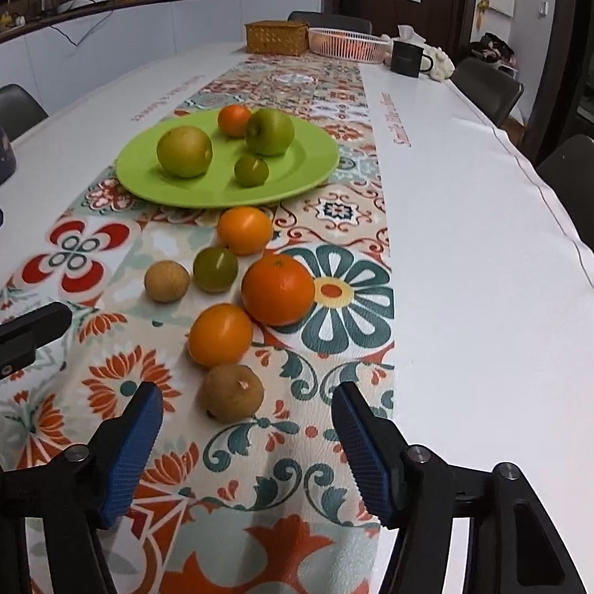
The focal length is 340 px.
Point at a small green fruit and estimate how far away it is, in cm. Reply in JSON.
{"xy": [250, 170], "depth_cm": 26.7}
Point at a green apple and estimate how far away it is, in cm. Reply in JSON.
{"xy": [269, 131], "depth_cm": 29.0}
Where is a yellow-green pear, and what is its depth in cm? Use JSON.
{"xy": [183, 152], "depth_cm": 26.6}
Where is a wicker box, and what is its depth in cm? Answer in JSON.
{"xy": [276, 38], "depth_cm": 73.0}
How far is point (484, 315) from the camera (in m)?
0.198
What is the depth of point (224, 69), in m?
0.636
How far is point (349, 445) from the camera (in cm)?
9.8
